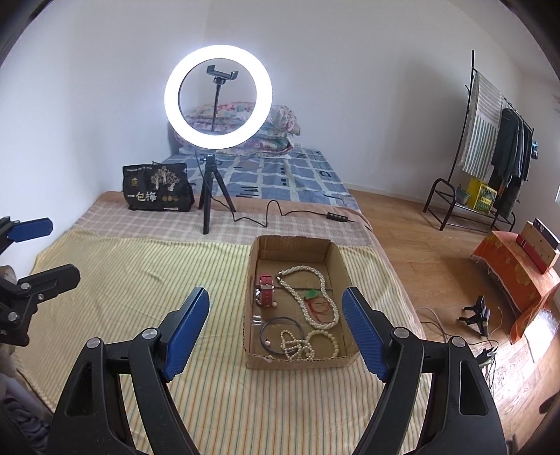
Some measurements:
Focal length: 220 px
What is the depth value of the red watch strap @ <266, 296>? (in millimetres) ~333 millimetres
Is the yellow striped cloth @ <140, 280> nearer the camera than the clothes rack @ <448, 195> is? yep
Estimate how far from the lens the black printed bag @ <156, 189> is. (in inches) ~22.5 inches
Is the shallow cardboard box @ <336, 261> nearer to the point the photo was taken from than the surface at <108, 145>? yep
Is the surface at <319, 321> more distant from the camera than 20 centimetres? yep
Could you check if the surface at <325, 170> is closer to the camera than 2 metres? yep
